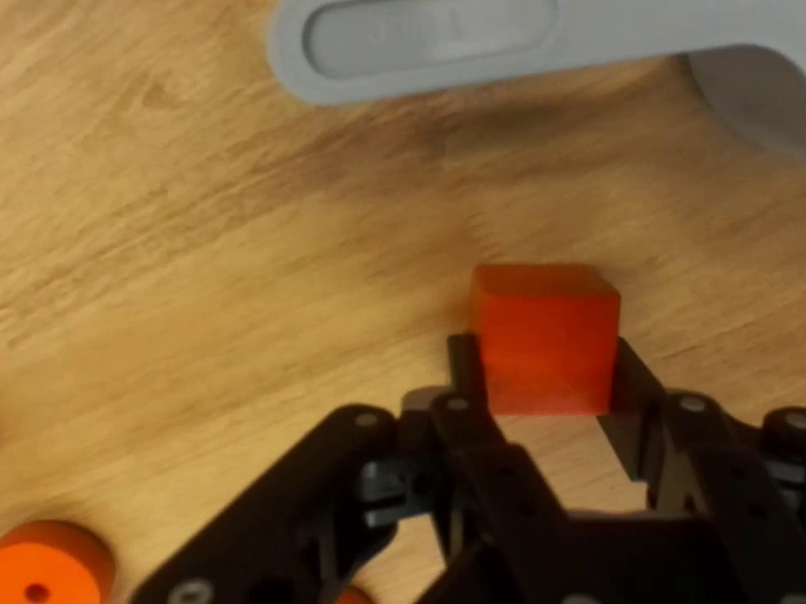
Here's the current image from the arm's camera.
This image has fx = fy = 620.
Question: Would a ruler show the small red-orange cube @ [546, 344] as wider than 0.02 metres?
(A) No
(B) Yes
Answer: B

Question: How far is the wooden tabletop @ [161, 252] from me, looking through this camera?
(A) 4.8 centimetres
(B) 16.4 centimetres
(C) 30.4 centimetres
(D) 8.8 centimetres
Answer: B

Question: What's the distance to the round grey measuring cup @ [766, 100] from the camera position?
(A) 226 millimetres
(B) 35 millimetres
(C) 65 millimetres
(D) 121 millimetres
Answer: D

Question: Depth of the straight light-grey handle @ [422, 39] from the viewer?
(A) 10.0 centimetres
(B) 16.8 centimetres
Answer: A

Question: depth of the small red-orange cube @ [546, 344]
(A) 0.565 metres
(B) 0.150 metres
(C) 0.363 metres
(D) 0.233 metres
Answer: B

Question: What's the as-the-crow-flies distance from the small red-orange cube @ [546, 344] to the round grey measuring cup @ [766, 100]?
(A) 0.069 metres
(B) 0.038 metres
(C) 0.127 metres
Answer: A

